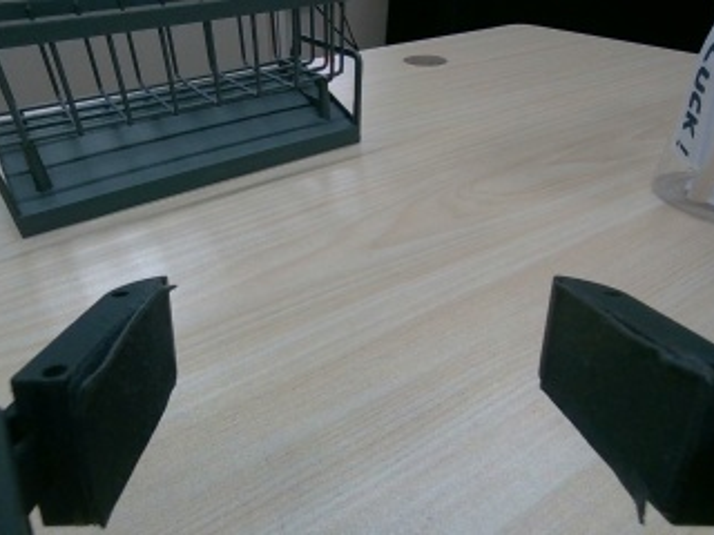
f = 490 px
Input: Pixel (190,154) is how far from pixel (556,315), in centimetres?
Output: 27.0 centimetres.
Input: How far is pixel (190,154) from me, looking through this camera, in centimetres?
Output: 30.2 centimetres.
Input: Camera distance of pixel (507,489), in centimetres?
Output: 15.1 centimetres.
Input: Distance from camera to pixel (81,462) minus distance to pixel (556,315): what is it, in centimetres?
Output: -2.5 centimetres.
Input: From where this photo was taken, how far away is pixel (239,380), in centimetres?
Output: 18.0 centimetres.
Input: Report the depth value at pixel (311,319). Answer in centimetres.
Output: 20.9 centimetres.
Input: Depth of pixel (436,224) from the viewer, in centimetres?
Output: 27.6 centimetres.
